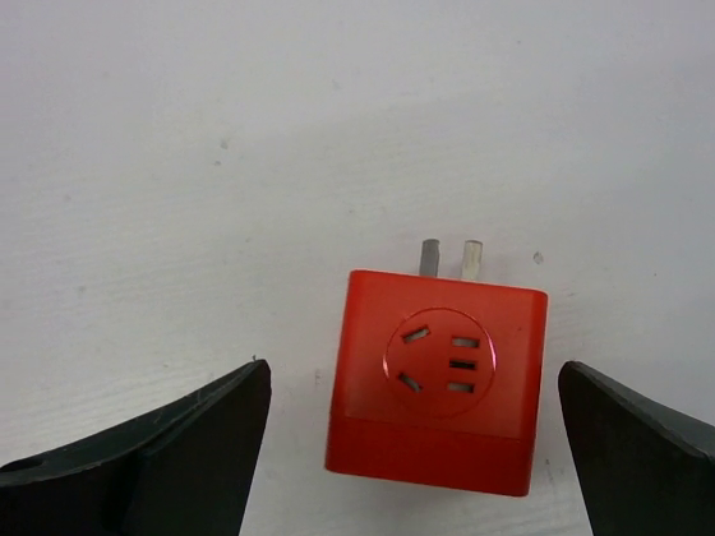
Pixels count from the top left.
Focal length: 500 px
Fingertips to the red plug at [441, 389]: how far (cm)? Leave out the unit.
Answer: 1.1
